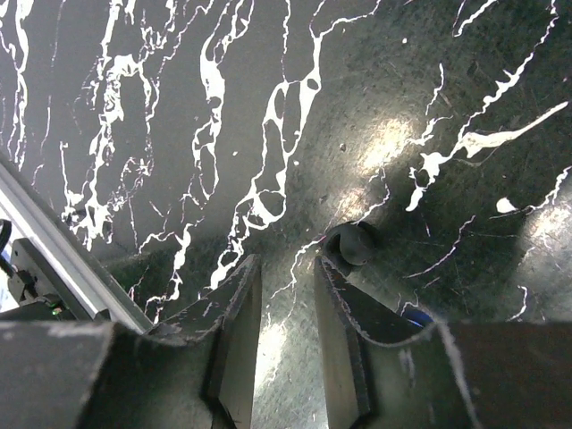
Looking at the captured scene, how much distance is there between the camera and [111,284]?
0.278 metres

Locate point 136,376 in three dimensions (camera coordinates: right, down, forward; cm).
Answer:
(-1.8, 1.8, 4.0)

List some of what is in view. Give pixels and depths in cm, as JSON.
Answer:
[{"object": "glossy dark worktop", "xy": [385, 142], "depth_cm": 15.1}]

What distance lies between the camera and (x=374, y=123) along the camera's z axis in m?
0.152

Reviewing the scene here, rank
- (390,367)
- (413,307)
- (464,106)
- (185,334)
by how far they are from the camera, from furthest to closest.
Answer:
(413,307), (464,106), (185,334), (390,367)

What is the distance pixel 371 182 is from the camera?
0.156 metres

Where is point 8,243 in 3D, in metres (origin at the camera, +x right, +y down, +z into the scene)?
(-0.290, 0.026, 0.358)

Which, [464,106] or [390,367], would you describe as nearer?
[390,367]

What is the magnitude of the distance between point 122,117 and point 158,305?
134 mm

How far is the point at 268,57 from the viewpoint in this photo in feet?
0.573

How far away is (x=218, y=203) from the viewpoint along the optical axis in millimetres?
205

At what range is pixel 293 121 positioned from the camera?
0.172m

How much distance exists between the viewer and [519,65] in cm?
12.3

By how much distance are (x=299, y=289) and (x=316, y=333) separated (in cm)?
2.5

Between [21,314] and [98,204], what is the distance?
0.368ft

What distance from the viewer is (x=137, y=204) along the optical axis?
24.6 centimetres

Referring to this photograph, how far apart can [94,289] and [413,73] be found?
11.40 inches

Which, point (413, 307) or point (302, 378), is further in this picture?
point (302, 378)
